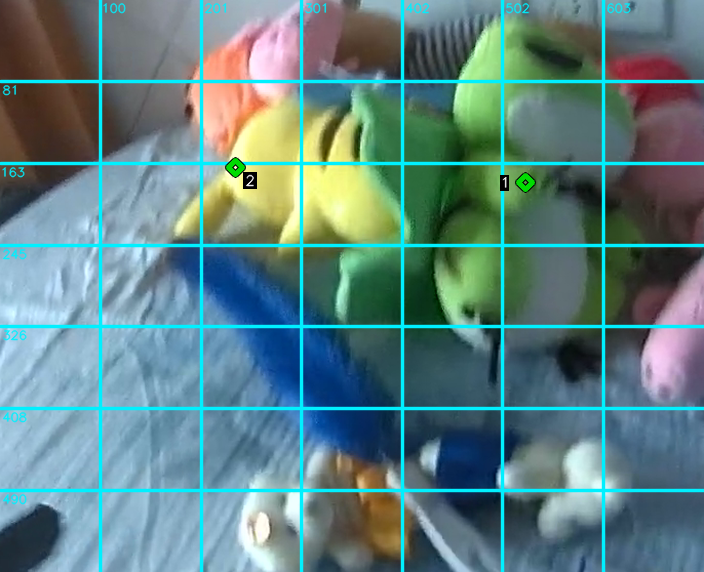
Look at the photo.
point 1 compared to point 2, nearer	point 1
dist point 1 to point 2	31.5 cm
